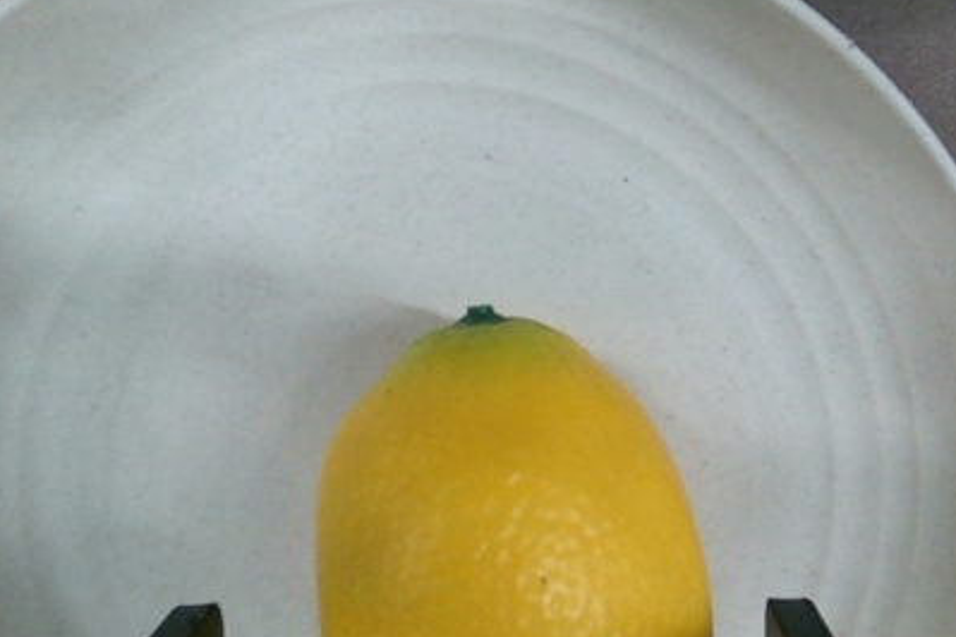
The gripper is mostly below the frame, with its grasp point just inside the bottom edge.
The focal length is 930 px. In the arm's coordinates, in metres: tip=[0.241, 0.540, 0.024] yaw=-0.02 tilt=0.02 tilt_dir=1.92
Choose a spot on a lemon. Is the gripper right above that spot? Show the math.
Lemon: pixel (513, 566)
Where the gripper would land: (496, 618)
Error right in the image ≈ 0.005 m
Error up in the image ≈ 0.023 m
Image right, in the arm's axes = (cos(yaw), sin(yaw)) = (cos(-0.02), sin(-0.02)) = (1.000, -0.020)
Image up, in the arm's axes = (-sin(yaw), cos(yaw)) = (0.020, 1.000)
Move = error right * image right + error up * image up = 0.005 * (1.000, -0.020) + 0.023 * (0.020, 1.000) = (0.005, 0.023) m
Goal = tip + move = (0.241, 0.540) + (0.005, 0.023) = (0.246, 0.563) m
Distance to move = sqrt(0.005^2 + 0.023^2) = 0.024 m
Lined up (within 0.02 m)? 0.024 >= 0.02, so no
